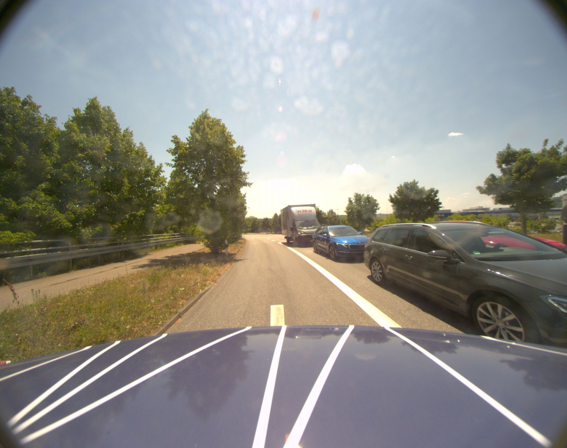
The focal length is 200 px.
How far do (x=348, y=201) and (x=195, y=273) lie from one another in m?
41.3

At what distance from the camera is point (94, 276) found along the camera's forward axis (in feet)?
23.0

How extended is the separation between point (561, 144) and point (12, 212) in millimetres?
33768

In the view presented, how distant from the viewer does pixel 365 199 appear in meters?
40.8

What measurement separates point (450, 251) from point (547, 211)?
33733 millimetres

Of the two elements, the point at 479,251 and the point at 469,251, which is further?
the point at 479,251

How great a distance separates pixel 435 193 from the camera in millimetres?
30985

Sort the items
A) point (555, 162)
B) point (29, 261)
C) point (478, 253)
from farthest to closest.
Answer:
point (555, 162)
point (29, 261)
point (478, 253)

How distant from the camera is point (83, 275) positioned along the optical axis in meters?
7.27

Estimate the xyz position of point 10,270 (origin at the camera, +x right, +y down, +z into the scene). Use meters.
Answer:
(-7.84, 1.27, 5.69)

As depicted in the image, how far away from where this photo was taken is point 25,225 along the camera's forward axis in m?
7.30

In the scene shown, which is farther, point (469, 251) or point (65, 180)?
point (65, 180)

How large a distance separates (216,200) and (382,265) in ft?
31.2

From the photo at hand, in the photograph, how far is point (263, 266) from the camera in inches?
339

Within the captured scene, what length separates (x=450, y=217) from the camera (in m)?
42.9

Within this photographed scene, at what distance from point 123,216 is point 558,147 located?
3258 cm

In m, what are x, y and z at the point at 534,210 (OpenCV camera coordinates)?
(29.45, -1.80, 23.47)

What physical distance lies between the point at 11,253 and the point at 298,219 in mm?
13371

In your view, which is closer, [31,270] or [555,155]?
[31,270]

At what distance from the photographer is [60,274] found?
24.6 feet

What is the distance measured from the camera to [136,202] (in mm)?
11360

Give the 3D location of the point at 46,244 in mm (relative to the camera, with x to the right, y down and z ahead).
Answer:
(-8556, 659, 7142)

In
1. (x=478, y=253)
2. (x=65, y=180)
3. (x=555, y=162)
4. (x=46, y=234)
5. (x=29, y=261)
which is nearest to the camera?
(x=478, y=253)
